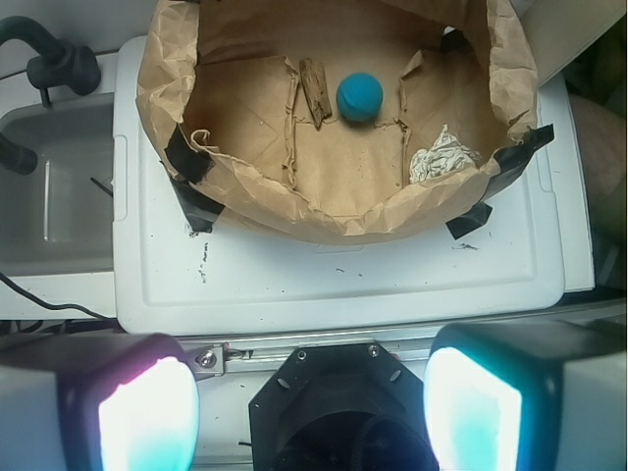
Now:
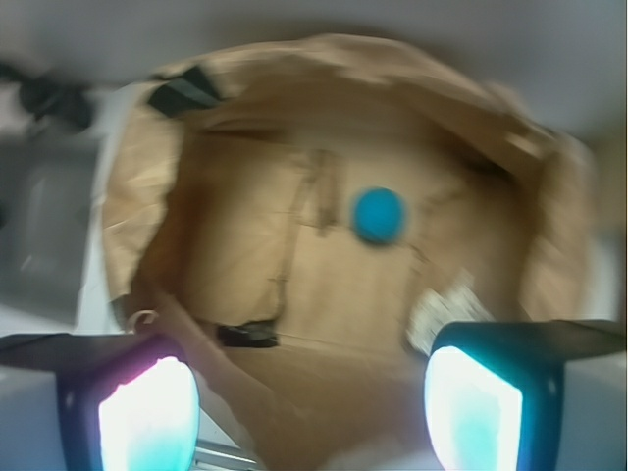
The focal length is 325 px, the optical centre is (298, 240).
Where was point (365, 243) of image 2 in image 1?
[356, 128]
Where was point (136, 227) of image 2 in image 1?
[176, 92]
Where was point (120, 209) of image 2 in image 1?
[158, 82]
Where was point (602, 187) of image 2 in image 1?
[537, 43]
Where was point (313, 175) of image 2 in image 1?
[300, 79]
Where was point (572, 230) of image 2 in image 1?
[507, 33]
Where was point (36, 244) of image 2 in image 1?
[64, 194]
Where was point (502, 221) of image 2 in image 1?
[464, 86]
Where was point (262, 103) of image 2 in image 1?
[248, 25]
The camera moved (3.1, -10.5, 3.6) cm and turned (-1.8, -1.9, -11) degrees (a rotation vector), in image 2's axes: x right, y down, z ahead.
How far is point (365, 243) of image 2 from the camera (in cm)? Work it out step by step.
Same point in image 1: (356, 128)
Lens distortion: small
Corrected for the turn = (356, 128) rotated by (1.8, 1.9, 11) degrees = (390, 130)
Parallax in y = 130 − 243 = -113 px
Pixels from centre = 130 − 240 = -110 px
Depth = (focal length × move down − pixels from centre × move ahead) ÷ parallax = (325 × (-10.5) − (-110) × 3.6) ÷ (-113) = (-3412.5 − (-396)) ÷ (-113) = -3016.5 ÷ (-113) = 26.7 cm
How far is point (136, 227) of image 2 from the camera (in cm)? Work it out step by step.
Same point in image 1: (176, 92)
Lens distortion: small
Corrected for the turn = (176, 92) rotated by (1.8, 1.9, 11) degrees = (218, 61)
Parallax in y = 61 − 227 = -166 px
Pixels from centre = 61 − 240 = -179 px
Depth = (focal length × move down − pixels from centre × move ahead) ÷ parallax = (325 × (-10.5) − (-179) × 3.6) ÷ (-166) = (-3412.5 − (-644.4)) ÷ (-166) = -2768.1 ÷ (-166) = 16.7 cm
